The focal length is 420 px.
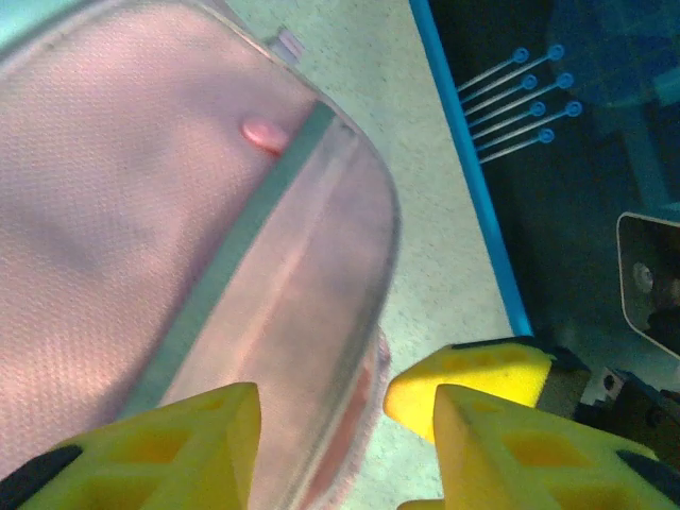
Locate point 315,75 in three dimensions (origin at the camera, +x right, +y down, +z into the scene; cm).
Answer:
(-2.4, -17.2, 39.8)

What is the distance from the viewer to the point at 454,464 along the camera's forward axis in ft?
0.258

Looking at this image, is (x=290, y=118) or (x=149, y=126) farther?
(x=290, y=118)

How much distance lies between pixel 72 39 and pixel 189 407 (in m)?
0.141

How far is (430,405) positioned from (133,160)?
143 mm

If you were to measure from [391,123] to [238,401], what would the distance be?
0.431m

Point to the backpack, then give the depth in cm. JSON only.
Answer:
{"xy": [159, 211], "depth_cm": 14.7}

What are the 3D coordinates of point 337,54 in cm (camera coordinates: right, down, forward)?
(-0.3, -20.7, 42.7)

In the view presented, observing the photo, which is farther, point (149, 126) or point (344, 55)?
point (344, 55)

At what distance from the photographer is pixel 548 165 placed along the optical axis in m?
0.543

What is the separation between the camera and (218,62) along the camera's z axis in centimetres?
17.3

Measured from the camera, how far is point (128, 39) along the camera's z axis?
0.156 metres

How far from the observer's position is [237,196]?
162 mm

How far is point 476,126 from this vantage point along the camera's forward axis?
599 mm

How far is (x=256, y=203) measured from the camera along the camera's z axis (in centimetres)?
16.4

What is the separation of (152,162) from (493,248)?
19.92 inches

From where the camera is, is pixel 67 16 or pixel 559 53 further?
pixel 559 53

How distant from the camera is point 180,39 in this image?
167 mm
